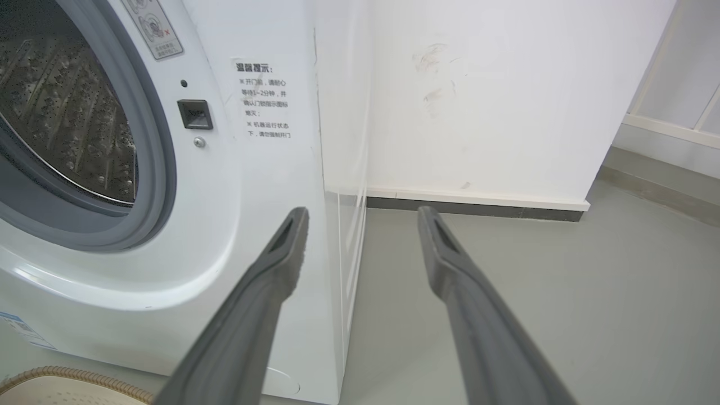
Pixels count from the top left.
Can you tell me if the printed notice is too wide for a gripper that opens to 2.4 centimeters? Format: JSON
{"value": true}

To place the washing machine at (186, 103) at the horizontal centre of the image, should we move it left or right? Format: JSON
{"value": "right"}

